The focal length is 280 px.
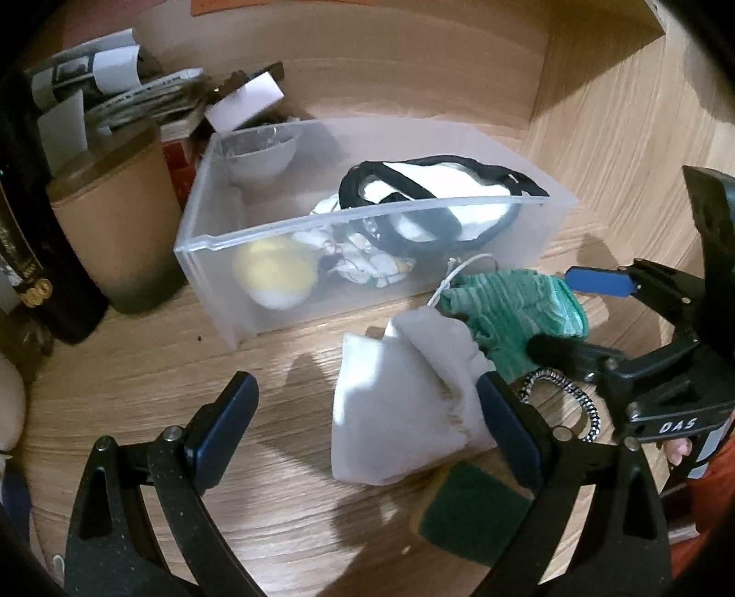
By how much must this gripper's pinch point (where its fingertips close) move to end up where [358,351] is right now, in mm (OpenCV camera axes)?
(-3, -11, -10)

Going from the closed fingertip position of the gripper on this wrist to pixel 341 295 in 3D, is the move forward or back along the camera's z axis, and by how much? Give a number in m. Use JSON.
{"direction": "forward", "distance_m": 0.024}

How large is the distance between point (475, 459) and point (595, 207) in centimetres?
43.1

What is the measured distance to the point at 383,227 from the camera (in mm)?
122

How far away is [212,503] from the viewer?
8.9 cm

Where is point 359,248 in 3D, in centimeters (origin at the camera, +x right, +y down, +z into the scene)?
(-0.3, -2.2, 12.8)

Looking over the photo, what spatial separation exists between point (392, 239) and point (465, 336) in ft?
0.183

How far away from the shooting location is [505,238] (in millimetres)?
166

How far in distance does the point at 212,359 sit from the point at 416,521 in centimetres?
13.2

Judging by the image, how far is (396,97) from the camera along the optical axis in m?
0.303

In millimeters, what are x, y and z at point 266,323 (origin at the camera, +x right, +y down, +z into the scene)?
(-55, 15, 149)

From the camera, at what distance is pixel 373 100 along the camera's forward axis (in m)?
0.298

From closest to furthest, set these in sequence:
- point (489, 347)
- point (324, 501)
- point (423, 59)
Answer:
point (324, 501)
point (489, 347)
point (423, 59)

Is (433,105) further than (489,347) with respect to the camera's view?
Yes

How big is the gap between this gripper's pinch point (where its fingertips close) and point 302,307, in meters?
0.049

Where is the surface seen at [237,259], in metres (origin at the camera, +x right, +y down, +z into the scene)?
(-0.052, -0.015, 0.104)

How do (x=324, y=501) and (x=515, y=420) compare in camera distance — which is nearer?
(x=515, y=420)

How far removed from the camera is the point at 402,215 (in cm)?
12.0

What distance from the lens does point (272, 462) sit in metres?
0.108

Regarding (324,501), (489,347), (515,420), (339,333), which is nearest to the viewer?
(515,420)

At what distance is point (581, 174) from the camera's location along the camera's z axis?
0.322 meters

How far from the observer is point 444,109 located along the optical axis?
0.333m

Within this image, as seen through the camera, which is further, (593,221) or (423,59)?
(593,221)

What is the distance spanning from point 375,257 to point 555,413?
14.0 centimetres

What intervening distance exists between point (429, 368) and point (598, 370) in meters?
0.079

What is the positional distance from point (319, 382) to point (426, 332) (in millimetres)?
62

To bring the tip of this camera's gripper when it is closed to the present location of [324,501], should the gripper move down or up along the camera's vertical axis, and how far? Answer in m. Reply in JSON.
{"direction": "down", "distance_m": 0.055}
